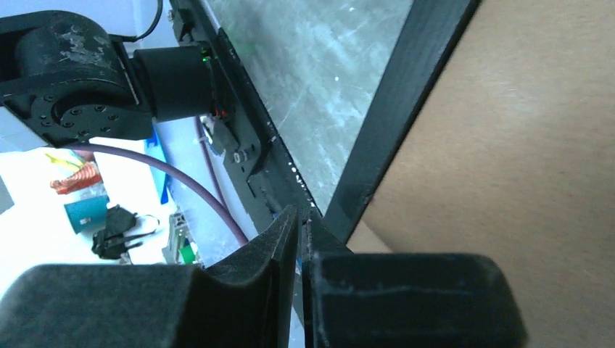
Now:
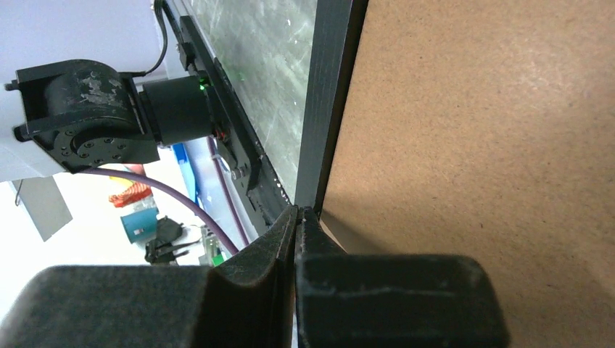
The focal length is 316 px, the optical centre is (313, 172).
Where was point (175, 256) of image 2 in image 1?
[127, 247]
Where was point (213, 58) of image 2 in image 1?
[217, 28]
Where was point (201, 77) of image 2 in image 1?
[204, 48]
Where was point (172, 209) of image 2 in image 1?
[126, 197]
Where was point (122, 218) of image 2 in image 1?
[65, 206]
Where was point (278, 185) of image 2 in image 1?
[294, 169]
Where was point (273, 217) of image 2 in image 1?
[280, 205]
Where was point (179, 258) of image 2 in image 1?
[132, 250]
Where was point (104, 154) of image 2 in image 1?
[92, 125]
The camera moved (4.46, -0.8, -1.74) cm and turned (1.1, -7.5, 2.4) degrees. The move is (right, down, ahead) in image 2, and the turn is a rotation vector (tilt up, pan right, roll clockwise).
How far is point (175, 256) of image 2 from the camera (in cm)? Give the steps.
In image 1: (127, 247)
Lens distortion: small
Without the rotation = (127, 247) rotated by (-1.1, 7.5, -2.4) degrees = (181, 255)
Parallax in x = 181 - 175 = 6 px, too small to triangulate
Estimated depth ≈ 220.7 cm
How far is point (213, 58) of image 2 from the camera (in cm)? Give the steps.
In image 1: (217, 28)
Lens distortion: small
Without the rotation = (217, 28) rotated by (-1.1, 7.5, -2.4) degrees = (256, 43)
Parallax in x = 256 - 213 = 43 px
Pixels from centre = 256 - 313 = -57 px
Depth = (focal length × move right - pixels from centre × move ahead) / parallax = (316 × 4.46 - (-57) × (-1.74)) / 43 = (1409.36 - 99.18) / 43 = 1310.18 / 43 = 30.5 cm
